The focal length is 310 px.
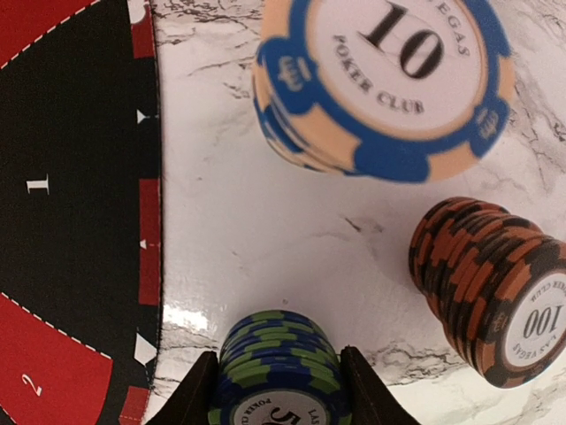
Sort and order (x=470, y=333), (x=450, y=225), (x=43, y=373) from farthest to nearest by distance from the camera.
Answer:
(x=43, y=373)
(x=450, y=225)
(x=470, y=333)

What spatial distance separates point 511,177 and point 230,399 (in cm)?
12.2

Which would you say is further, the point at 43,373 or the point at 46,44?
the point at 43,373

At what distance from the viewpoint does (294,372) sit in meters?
0.067

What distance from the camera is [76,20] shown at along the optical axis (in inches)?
3.32

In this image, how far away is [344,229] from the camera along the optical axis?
97 mm

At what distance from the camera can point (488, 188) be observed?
9.4 cm

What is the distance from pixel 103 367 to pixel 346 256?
109 mm

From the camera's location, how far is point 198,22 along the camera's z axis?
0.087m

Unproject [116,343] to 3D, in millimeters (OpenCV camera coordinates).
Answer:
(-63, 53, 102)

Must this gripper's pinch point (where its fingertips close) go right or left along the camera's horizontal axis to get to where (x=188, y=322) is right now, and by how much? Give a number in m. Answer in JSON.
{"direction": "left", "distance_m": 0.032}

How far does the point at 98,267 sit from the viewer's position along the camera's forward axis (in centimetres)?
9.7

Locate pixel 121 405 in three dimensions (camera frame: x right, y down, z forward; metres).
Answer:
(-0.070, 0.088, 0.107)

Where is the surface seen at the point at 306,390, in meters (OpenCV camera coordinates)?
(0.008, 0.045, 0.067)

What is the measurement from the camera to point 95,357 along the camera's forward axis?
0.339ft

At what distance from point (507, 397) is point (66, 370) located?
223 millimetres

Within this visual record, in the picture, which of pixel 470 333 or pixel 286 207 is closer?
pixel 470 333

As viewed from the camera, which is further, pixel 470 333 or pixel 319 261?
pixel 319 261

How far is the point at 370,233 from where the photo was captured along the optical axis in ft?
0.319

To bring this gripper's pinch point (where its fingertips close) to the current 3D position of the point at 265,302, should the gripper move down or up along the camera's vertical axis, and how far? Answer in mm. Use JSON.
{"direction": "up", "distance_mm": 21}

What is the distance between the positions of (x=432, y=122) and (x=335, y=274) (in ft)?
0.233

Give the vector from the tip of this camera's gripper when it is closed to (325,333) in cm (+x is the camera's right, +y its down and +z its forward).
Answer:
(1.7, -0.8, 0.9)

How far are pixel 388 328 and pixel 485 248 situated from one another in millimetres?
54

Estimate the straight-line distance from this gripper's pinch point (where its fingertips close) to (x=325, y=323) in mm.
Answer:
22

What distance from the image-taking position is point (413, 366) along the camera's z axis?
0.343 ft

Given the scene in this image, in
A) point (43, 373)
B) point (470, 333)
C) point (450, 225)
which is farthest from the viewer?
point (43, 373)

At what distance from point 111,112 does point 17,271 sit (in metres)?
0.084
